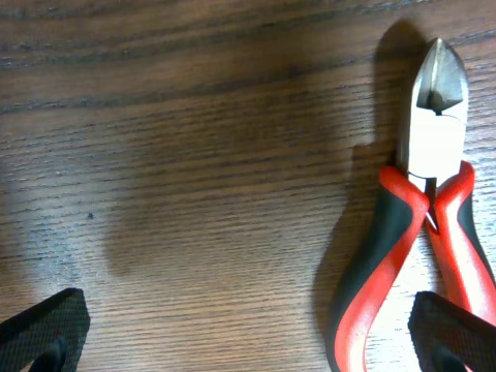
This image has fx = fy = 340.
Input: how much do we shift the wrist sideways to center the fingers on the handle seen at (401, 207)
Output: Roughly 0.038 m to the right.
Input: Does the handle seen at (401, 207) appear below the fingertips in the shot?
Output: No.
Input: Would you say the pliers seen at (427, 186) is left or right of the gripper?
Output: That's right.
